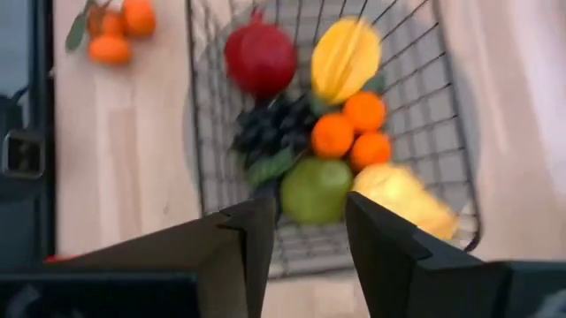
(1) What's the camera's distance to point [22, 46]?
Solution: roughly 35.5 centimetres
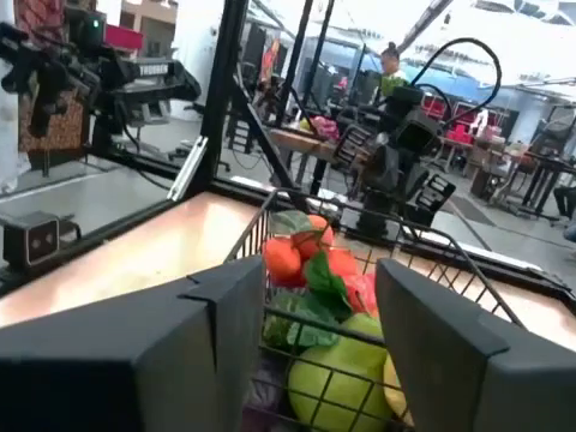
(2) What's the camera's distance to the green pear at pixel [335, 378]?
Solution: roughly 27.2 centimetres
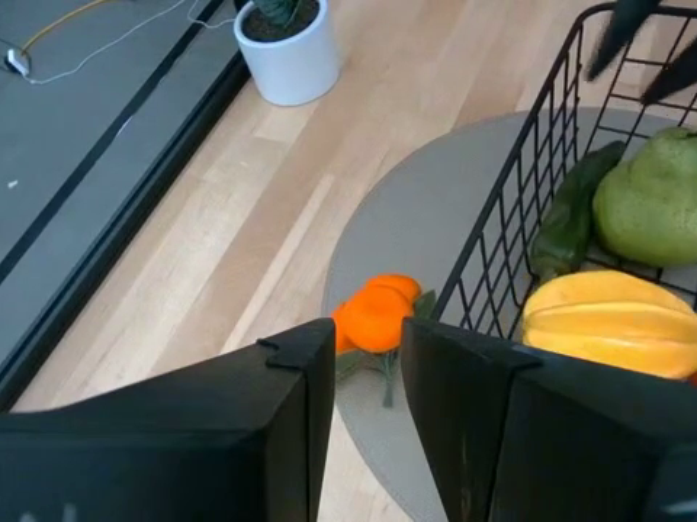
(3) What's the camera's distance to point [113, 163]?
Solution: roughly 170.8 centimetres
